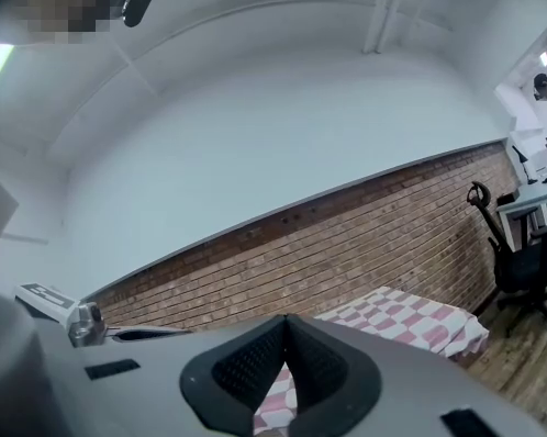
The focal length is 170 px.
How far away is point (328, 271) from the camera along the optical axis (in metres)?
0.926

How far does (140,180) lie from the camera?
1094 mm

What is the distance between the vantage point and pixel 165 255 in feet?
3.124

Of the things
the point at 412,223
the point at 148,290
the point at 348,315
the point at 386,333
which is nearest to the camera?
the point at 386,333

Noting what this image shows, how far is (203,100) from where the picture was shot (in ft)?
3.893

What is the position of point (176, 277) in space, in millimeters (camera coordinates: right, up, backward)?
(-691, -398, -1047)

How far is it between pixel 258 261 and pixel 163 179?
87.6 cm

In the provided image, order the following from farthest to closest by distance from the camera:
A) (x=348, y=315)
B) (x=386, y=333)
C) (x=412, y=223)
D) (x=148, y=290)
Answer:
(x=148, y=290) → (x=412, y=223) → (x=348, y=315) → (x=386, y=333)

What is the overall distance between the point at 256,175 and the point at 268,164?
0.327 feet

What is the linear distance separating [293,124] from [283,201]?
0.551 meters

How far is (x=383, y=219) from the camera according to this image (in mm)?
953

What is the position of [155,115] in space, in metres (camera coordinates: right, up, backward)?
(-1.066, 0.931, -1.229)

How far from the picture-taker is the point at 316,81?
44.35 inches

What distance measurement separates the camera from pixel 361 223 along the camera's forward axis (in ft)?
3.175

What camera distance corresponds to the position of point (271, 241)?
40.10 inches

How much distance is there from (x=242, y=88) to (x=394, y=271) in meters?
1.765

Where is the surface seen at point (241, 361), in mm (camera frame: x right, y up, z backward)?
(-17, -66, -61)

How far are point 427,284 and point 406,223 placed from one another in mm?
463

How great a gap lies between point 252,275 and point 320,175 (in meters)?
0.729

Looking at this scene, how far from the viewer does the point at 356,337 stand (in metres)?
0.066

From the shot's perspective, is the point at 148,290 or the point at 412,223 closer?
the point at 412,223

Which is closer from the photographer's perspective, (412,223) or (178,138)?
(412,223)
